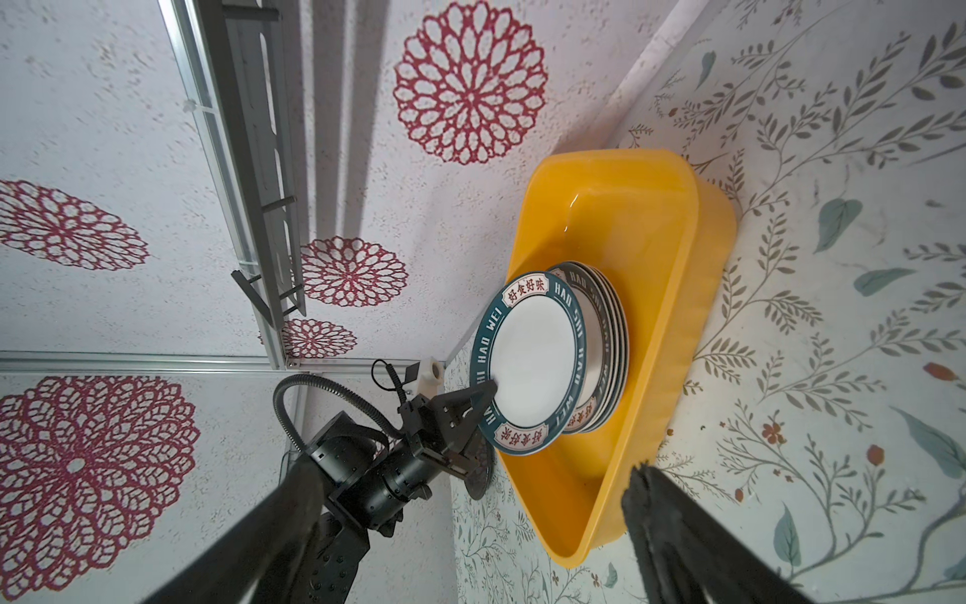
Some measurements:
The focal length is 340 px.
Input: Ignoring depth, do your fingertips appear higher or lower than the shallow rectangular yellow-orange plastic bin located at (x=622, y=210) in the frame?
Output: lower
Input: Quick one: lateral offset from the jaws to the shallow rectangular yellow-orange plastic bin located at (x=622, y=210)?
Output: right by 15.7 cm
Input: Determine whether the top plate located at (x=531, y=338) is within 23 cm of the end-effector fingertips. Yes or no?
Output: no
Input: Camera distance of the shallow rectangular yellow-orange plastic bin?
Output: 36.3 cm
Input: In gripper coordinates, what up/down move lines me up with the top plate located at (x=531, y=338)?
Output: down by 12.1 cm
